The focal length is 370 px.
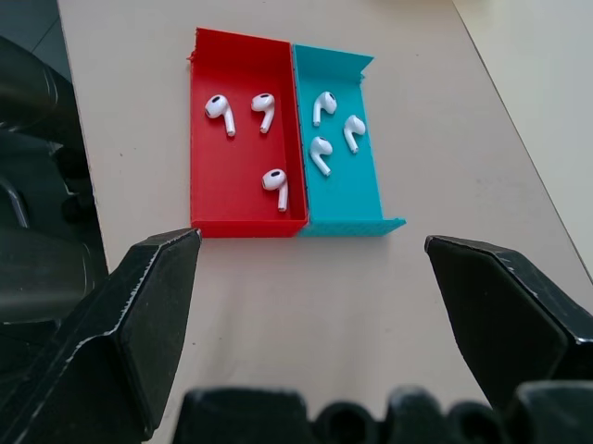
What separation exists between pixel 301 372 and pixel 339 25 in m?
0.30

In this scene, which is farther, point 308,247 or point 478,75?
point 478,75

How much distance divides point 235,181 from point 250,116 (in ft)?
0.19

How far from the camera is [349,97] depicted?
317 millimetres

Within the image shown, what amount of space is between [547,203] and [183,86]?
13.36 inches

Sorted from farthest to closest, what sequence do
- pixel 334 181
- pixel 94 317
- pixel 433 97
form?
pixel 433 97 → pixel 334 181 → pixel 94 317

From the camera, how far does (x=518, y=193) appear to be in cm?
33.7

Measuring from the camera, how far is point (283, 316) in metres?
0.24

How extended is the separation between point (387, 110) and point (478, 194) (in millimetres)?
109

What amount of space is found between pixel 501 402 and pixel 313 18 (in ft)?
1.14

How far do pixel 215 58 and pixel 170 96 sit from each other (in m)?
0.05

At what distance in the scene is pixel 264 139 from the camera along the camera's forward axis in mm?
280

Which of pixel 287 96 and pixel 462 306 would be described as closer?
pixel 462 306

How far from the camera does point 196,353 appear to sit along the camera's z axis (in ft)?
0.72

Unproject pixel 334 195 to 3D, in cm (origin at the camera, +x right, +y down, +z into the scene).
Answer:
(3.1, -2.0, 28.1)

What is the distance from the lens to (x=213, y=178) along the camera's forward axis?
258 mm

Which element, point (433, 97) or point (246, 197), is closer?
point (246, 197)

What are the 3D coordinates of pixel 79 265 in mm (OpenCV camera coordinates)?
(-239, 49, 406)

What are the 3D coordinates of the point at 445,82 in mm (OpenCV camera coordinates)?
(150, -137, 361)

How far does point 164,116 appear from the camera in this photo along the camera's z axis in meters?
0.27

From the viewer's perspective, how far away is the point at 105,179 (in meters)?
0.24

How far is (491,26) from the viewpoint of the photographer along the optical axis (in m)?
0.42

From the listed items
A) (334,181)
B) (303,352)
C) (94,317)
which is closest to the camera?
(94,317)
